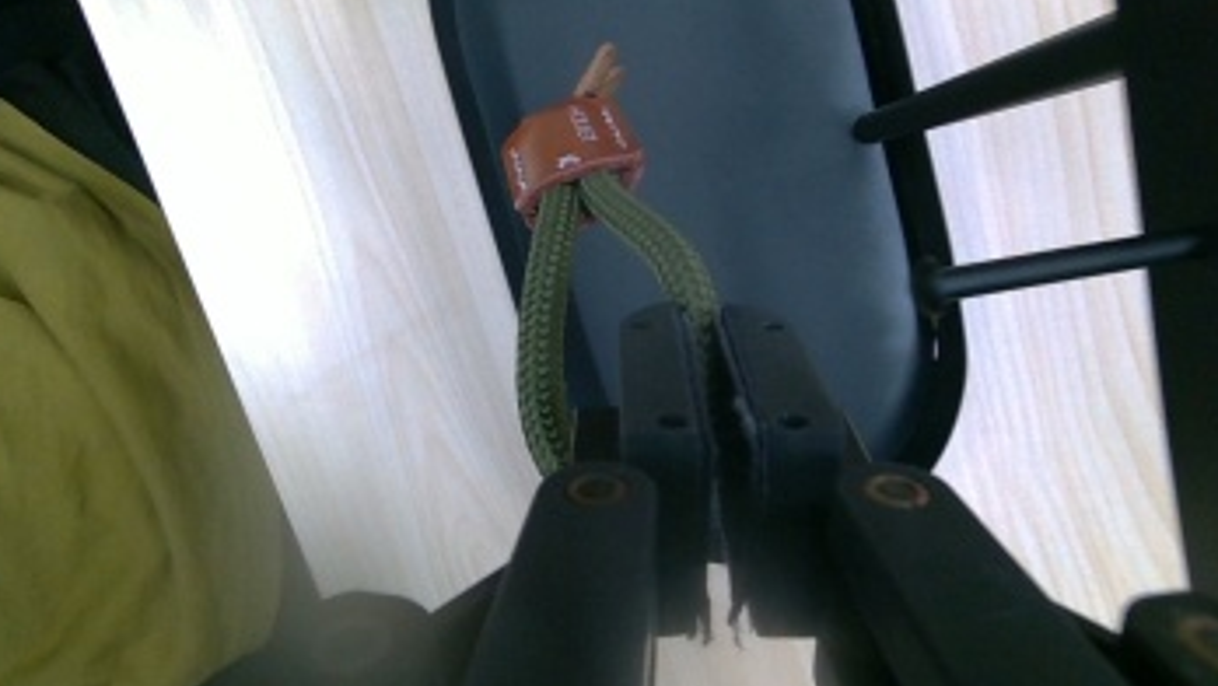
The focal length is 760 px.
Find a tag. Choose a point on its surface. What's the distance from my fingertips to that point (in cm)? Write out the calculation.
Where the fingertips would meet: at (692, 365), depth ~ 11.2 cm
Tag: at (575, 138), depth ~ 13.5 cm
Forward = object depth - fingertip depth = 13.5 - 11.2 = 2.3 cm
Right of the fingertips ~ -1.9 cm
Down from the fingertips ~ -3.9 cm
Distance = sqrt(forward**2 + right**2 + down**2) = sqrt(2.3**2 + (-1.9)**2 + (-3.9)**2) = 4.9 cm
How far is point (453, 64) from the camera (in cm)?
28.6
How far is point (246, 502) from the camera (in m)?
0.375
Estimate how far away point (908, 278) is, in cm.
29.7
